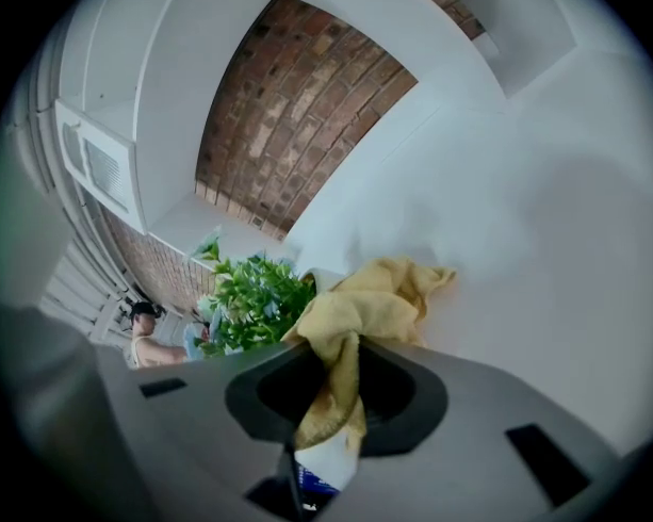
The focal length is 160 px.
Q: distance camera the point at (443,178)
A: 179 mm
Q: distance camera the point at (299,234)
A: 617 mm
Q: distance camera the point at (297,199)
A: 592 mm
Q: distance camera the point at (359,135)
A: 400 mm
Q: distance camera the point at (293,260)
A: 645 mm
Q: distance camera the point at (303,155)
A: 464 mm
